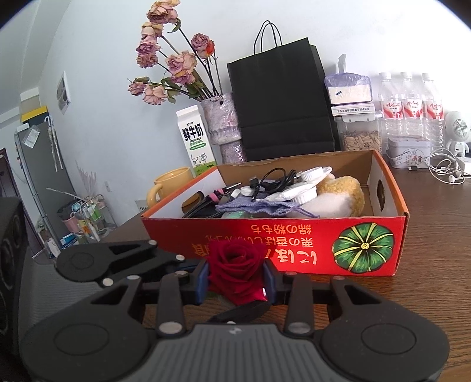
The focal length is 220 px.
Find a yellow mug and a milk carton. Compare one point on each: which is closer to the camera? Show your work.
Yellow mug: pixel (171, 182), depth ≈ 47.8 cm
Milk carton: pixel (196, 138), depth ≈ 62.1 cm
Compare the depths: 47.8 < 62.1
Answer: yellow mug
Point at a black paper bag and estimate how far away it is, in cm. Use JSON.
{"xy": [283, 103], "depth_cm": 49.2}
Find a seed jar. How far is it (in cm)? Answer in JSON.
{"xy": [361, 138], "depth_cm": 42.1}
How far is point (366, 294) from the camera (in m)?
0.070
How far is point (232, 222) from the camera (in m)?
0.220
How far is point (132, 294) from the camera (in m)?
0.072
